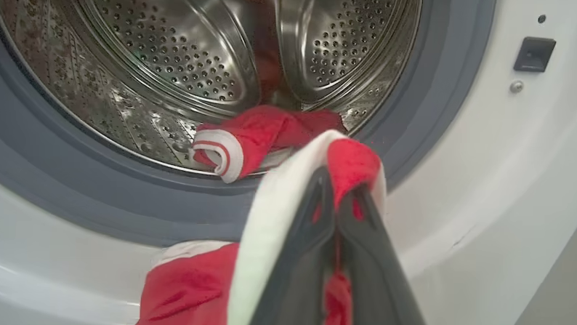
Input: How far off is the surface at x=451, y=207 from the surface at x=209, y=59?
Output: 38 cm
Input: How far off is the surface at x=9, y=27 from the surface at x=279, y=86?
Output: 32 cm
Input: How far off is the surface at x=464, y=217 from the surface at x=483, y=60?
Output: 12 cm
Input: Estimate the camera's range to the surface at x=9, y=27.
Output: 24 cm
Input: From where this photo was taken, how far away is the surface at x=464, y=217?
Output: 25 cm
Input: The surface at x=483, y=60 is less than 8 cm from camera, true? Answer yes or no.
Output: no
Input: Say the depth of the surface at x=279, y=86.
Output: 51 cm
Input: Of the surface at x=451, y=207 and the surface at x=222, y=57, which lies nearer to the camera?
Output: the surface at x=451, y=207
